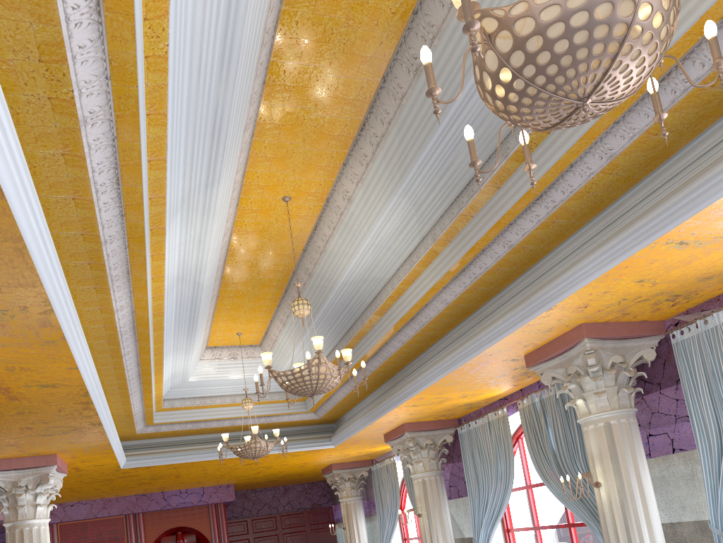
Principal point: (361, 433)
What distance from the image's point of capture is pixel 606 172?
14.3 feet

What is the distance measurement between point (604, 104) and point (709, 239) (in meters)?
2.86

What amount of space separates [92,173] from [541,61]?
269 centimetres

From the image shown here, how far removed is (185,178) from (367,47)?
1.67 metres

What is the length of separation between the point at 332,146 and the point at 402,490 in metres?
10.2

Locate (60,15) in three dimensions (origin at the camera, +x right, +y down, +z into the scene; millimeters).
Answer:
(-1246, -1731, 2501)

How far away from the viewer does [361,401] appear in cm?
1085

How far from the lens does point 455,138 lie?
4.75 m

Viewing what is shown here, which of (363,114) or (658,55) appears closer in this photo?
(658,55)

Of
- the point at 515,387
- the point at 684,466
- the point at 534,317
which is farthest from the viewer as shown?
the point at 515,387

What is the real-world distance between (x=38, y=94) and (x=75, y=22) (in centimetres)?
47

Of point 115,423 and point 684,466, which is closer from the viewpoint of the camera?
point 684,466

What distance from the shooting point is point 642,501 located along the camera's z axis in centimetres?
618

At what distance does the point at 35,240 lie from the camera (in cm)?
319

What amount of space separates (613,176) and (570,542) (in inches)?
234

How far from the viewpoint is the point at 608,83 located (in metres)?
2.04

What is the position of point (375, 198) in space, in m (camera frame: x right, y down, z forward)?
(0.14, -2.21, 5.68)

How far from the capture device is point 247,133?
4.91m

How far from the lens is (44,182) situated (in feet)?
11.6

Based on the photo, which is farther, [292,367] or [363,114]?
[292,367]

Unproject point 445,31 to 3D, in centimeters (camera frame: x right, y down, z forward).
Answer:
(56, -268, 404)

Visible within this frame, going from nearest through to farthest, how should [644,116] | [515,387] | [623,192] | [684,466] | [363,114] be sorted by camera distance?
[644,116] → [623,192] → [363,114] → [684,466] → [515,387]

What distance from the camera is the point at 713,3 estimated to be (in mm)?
3083
